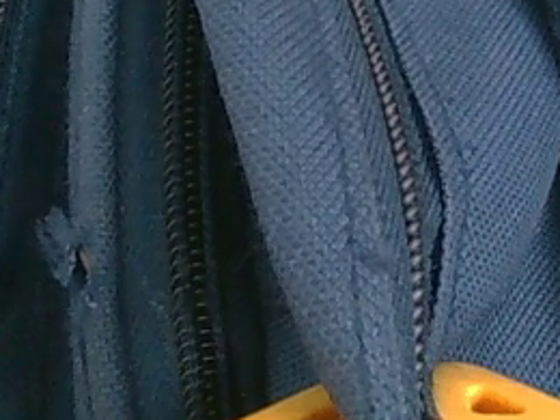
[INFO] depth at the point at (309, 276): 75 millimetres.
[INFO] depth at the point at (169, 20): 101 millimetres.
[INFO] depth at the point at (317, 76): 79 millimetres.
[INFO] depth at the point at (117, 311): 100 millimetres.
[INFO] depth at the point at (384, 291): 76 millimetres.
